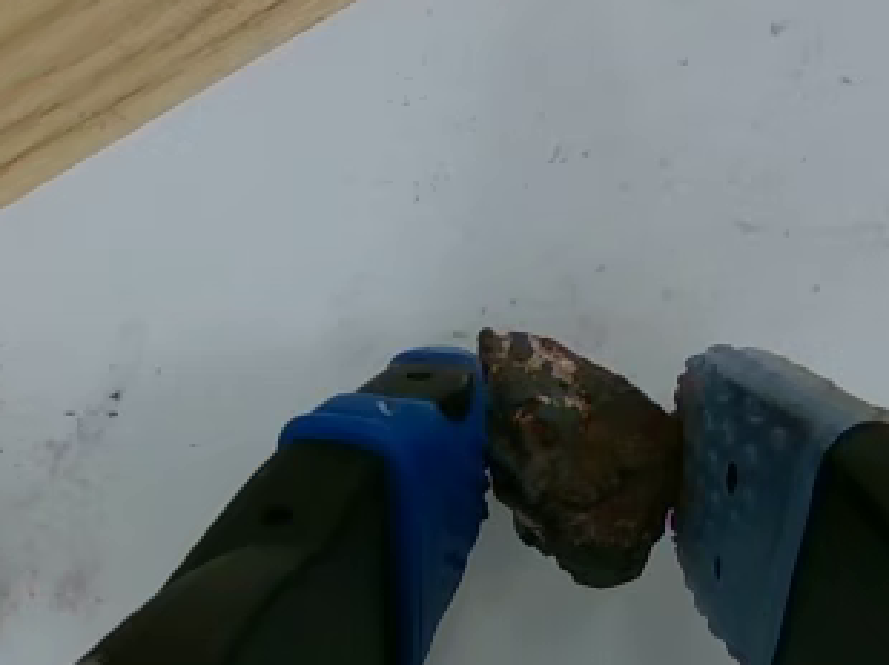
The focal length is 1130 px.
Does a 4 centimetres opening suffice to grasp the brown mineral seen at (580,445) across its width? Reply YES or NO. -> YES
Judging from the image, how far is the brown mineral seen at (580,445) from the white paper sheet seen at (758,87), in centimeters? Just the number. -> 4.5
